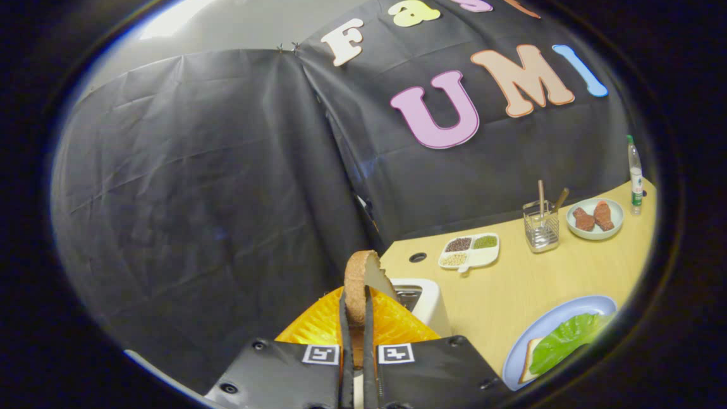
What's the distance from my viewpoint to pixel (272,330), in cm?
The depth is 53.6 cm.
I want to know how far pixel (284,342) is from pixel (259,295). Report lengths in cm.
My estimate is 64.4 cm.
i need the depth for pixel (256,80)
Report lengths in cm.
Depth: 70.6 cm.
